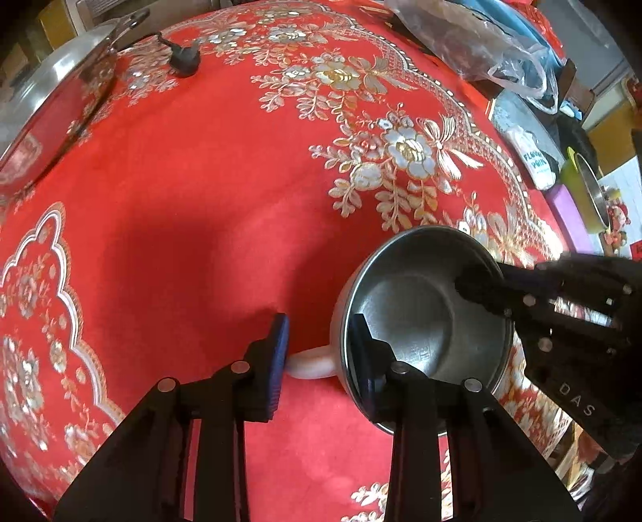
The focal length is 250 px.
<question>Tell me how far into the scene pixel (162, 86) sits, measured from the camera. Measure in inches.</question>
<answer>6.4 inches</answer>
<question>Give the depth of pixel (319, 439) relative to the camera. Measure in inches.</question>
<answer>4.7 inches</answer>
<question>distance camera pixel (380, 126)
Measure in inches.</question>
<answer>7.0 inches</answer>
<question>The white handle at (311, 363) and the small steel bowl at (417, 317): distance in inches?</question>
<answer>2.6 inches</answer>
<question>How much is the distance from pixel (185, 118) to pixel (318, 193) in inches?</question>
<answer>5.2 inches</answer>
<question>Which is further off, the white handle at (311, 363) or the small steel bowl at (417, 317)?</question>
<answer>The small steel bowl</answer>
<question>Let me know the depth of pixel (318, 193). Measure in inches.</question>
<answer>6.1 inches</answer>
